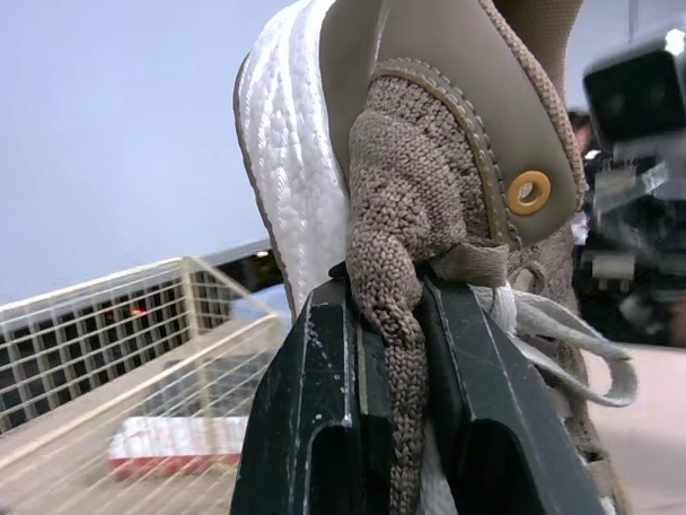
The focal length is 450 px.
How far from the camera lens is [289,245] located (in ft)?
0.367

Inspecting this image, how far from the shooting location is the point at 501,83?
8.2 cm

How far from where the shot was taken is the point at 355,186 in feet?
0.269

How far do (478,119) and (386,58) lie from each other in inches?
0.89

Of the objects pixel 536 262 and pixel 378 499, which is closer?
pixel 378 499

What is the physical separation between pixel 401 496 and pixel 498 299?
0.126ft

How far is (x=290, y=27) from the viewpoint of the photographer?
11.3 centimetres

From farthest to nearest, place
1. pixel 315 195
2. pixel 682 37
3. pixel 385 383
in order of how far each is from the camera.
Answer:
pixel 682 37 > pixel 315 195 > pixel 385 383

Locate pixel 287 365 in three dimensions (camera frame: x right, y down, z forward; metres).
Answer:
(-0.008, 0.015, 0.064)

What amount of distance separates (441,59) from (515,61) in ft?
0.045

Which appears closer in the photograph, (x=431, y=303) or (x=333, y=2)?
(x=431, y=303)

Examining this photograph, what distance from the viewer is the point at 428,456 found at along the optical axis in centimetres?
6.9

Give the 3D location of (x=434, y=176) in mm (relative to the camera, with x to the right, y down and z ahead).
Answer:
(16, -14, 78)

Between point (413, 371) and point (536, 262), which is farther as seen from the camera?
point (536, 262)

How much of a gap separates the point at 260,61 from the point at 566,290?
10.7cm

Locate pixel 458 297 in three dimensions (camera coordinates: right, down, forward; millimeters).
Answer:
(20, 7, 75)

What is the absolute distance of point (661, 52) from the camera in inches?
7.00

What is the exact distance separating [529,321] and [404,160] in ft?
0.141

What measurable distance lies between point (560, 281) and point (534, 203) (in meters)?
0.047

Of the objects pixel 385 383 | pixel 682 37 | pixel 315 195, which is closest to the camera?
pixel 385 383

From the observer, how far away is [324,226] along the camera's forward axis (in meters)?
0.103

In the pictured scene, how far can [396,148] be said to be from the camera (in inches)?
3.12

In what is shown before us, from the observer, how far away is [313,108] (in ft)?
0.339
